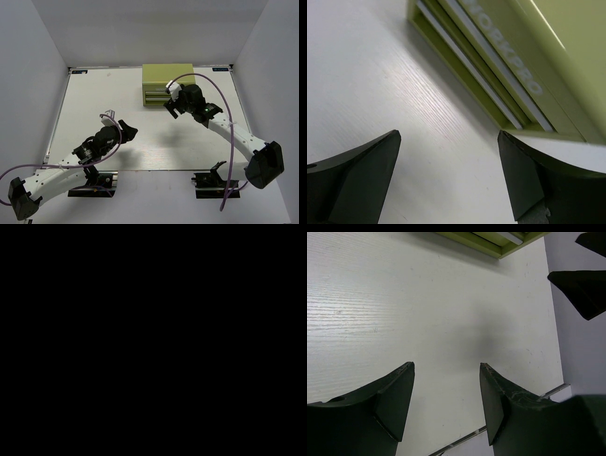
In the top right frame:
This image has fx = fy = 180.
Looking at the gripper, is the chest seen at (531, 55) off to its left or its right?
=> right
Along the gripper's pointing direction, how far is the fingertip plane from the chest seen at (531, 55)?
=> 6.8 cm
